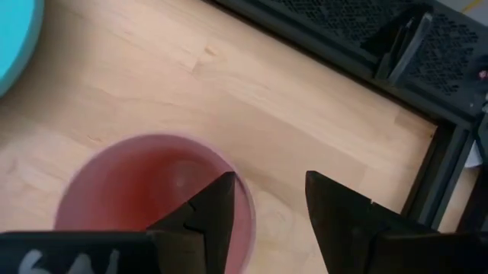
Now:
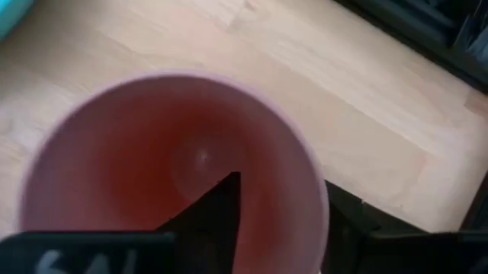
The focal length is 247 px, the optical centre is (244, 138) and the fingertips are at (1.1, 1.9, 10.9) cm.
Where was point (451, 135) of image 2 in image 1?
[386, 149]
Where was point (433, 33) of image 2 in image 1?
[360, 66]
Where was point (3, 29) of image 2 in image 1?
[3, 89]
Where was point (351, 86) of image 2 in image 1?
[298, 113]
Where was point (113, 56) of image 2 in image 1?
[97, 101]
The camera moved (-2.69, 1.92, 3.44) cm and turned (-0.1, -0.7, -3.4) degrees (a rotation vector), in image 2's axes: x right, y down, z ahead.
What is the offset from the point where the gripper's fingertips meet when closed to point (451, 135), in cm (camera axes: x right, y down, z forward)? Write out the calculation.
In image 1: (386, 149)
Lens distortion: small
Without the rotation = (386, 149) rotated by (0.1, 0.7, 3.4) degrees = (389, 157)
Shift in x = 389 − 451 = -62 px
Pixels from centre = 389 − 244 = 145 px
Depth = (focal length × move right − pixels from centre × move ahead) / shift = (247 × (-2.69) − 145 × 3.44) / (-62) = (-664.43 − 498.8) / (-62) = -1163.23 / (-62) = 18.8 cm
Right of the camera ≈ 16.0 cm
Down from the camera ≈ -0.2 cm
Offset = (right, down, depth) − fingertips = (16.0, -0.2, 18.8) − (1.1, 1.9, 10.9) = (14.9, -2.1, 7.9) cm
Would the fingertips close on that exact spot? no
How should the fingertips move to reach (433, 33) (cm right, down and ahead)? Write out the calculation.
In image 1: (360, 66)
Lens distortion: small
Without the rotation = (360, 66) rotated by (0.1, 0.7, 3.4) degrees = (368, 72)
Shift in x = 368 − 433 = -65 px
Pixels from centre = 368 − 244 = 124 px
Depth = (focal length × move right − pixels from centre × move ahead) / shift = (247 × (-2.69) − 124 × 3.44) / (-65) = (-664.43 − 426.56) / (-65) = -1090.99 / (-65) = 16.8 cm
Right of the camera ≈ 13.1 cm
Down from the camera ≈ -7.3 cm
Offset = (right, down, depth) − fingertips = (13.1, -7.3, 16.8) − (1.1, 1.9, 10.9) = (12.0, -9.2, 5.9) cm
Would the fingertips close on that exact spot? no
